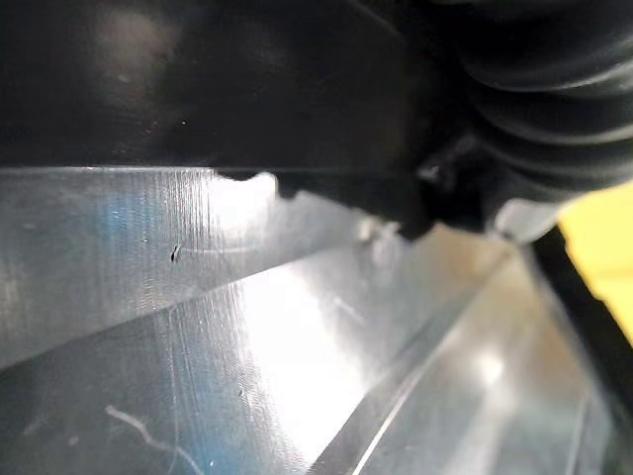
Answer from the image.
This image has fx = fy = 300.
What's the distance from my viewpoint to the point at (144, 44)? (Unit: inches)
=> 1.7
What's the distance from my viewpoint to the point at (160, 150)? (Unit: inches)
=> 2.3
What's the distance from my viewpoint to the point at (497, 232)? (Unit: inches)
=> 4.2
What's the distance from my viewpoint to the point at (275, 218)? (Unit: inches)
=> 3.0
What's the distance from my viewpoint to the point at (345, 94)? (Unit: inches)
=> 2.6
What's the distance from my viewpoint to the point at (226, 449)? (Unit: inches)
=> 2.4
